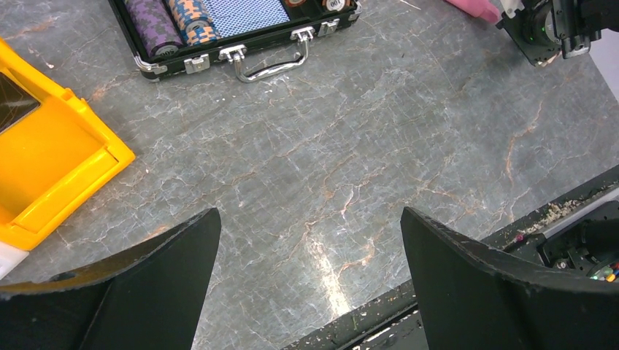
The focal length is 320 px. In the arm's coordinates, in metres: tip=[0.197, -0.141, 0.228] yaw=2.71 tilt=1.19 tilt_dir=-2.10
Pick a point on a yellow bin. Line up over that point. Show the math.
Yellow bin: pixel (63, 152)
Going straight down, the gripper lands at: (262, 249)
Gap right in the picture ≈ -0.209 m
Gap up in the picture ≈ 0.093 m
Picture right, in the arm's axes = (cos(yaw), sin(yaw)) = (cos(2.71), sin(2.71)) = (-0.908, 0.418)
Picture up, in the arm's axes = (-sin(yaw), cos(yaw)) = (-0.418, -0.908)
Move = gap right · picture right + gap up · picture up = -0.209 · (-0.908, 0.418) + 0.093 · (-0.418, -0.908) = (0.151, -0.172) m
New position = tip + move = (0.197, -0.141) + (0.151, -0.172) = (0.348, -0.313) m
Length of the move = √(0.151² + (-0.172)²) = 0.229 m
Lined up before the move (within 0.02 m)? 0.229 ≥ 0.02, so no
